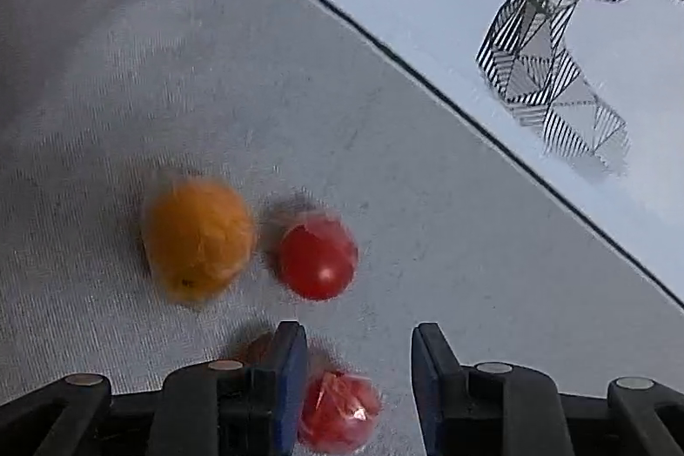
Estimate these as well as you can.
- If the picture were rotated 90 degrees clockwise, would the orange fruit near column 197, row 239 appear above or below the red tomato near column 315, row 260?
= above
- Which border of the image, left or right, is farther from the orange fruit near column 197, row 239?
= right
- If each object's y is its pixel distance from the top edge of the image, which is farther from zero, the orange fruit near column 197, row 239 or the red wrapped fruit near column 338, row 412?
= the red wrapped fruit
